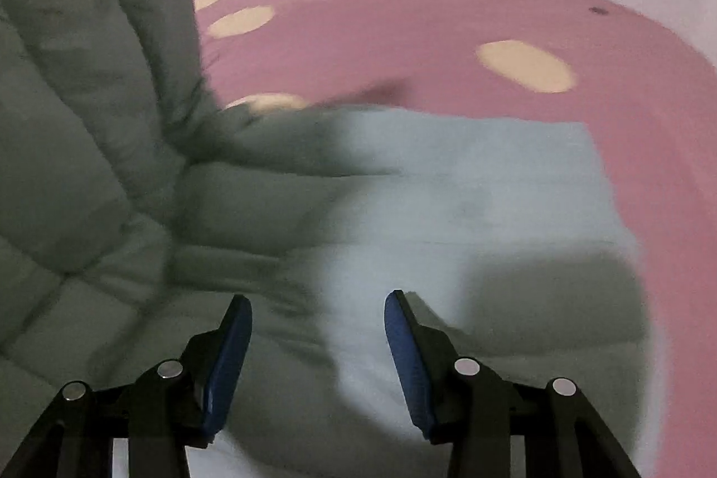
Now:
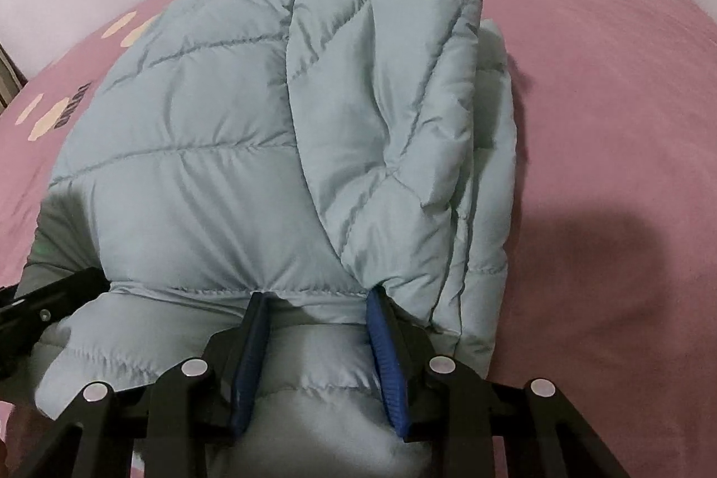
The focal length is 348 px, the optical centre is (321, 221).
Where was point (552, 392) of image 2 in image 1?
on the gripper
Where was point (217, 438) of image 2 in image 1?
on the gripper
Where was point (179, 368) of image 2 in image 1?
on the gripper
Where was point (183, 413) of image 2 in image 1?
on the gripper
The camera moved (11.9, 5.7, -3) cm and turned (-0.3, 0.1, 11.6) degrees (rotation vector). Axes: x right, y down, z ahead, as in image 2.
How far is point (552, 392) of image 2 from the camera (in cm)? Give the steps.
Match in image 1: it moves with the camera, so can't triangulate
Depth by eye ≈ 6.2 cm
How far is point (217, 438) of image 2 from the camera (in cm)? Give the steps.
Match in image 1: it moves with the camera, so can't triangulate
Depth by eye ≈ 6.3 cm
